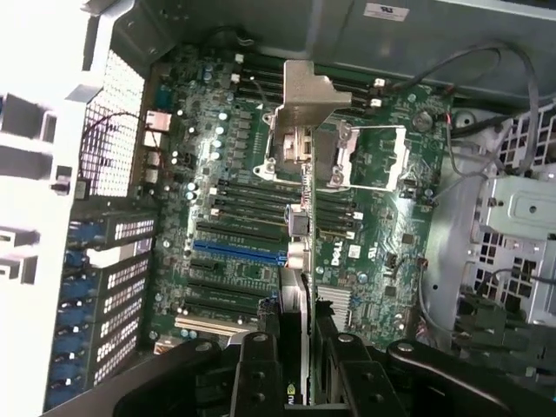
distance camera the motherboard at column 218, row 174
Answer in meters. 0.358
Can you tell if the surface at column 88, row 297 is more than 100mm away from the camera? yes
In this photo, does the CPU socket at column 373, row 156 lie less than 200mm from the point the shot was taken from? no
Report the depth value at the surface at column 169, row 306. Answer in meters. 0.363
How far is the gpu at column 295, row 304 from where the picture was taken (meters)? 0.144
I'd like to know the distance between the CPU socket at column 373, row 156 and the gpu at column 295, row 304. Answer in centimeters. 25.1
